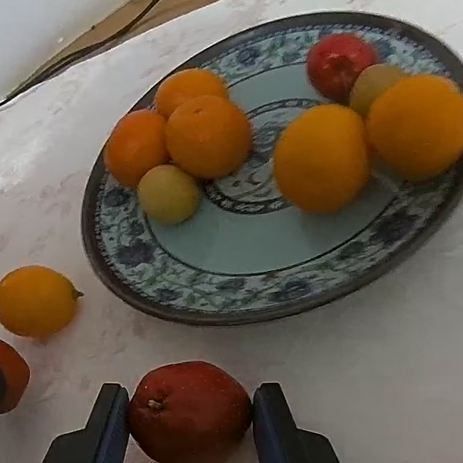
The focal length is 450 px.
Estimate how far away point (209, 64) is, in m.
0.228
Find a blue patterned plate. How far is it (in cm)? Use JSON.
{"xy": [247, 260], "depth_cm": 16.0}
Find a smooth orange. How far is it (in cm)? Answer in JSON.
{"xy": [207, 134], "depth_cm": 16.7}
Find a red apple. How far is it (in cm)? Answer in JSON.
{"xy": [186, 411], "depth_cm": 10.7}
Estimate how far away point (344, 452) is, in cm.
11.5
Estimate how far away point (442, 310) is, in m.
0.120
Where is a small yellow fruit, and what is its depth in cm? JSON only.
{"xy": [170, 193], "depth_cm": 17.5}
